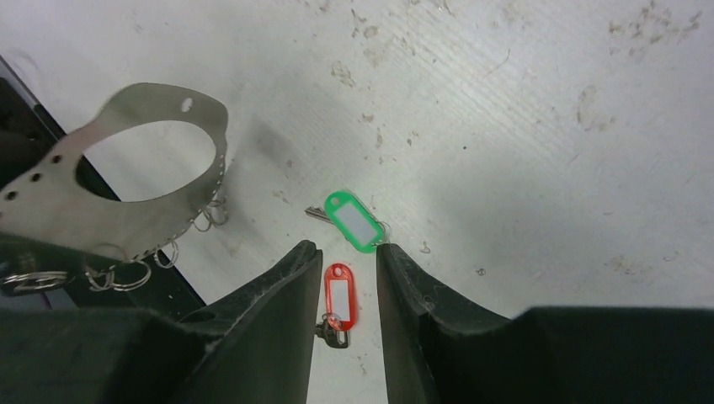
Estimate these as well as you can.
1. Which of the image's two halves, left or right, should you print if you want the curved silver plate seen at (53, 214) in the print?
A. right
B. left
B
2. Panning which way, right or left, would be a mistake if you want the curved silver plate seen at (53, 214) centred in the shot?
A. right
B. left
A
